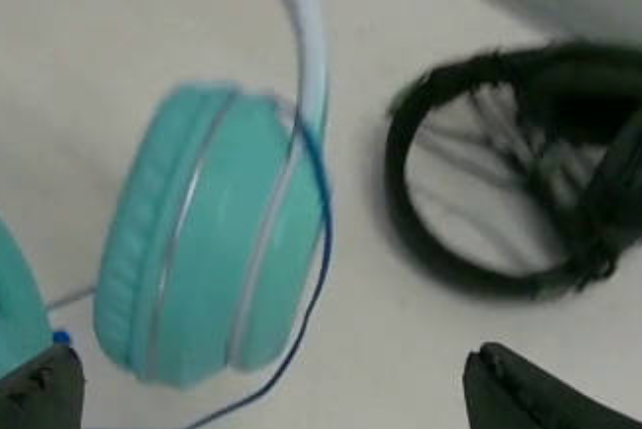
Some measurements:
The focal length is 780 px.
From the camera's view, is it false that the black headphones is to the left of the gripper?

yes

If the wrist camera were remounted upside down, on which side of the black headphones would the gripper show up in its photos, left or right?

right

